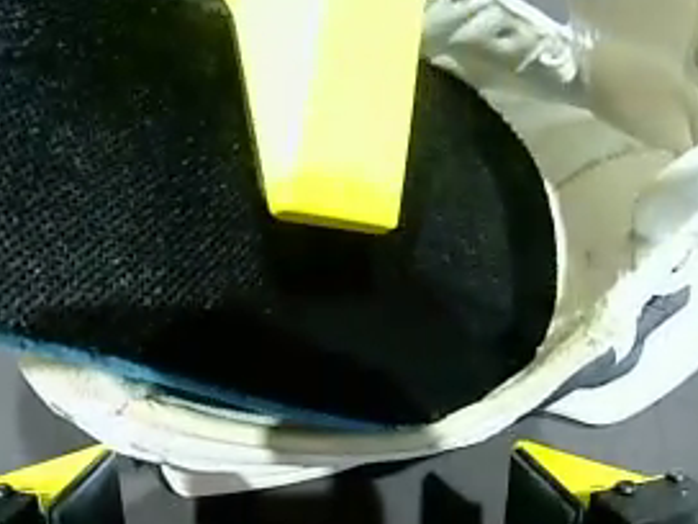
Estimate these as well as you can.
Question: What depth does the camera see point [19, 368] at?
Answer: About 0.187 m

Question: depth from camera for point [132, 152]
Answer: About 0.059 m

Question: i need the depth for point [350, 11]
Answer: About 0.063 m

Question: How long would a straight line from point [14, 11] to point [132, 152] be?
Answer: About 0.024 m

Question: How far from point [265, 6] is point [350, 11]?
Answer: About 0.012 m

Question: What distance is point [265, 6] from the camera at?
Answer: About 0.065 m

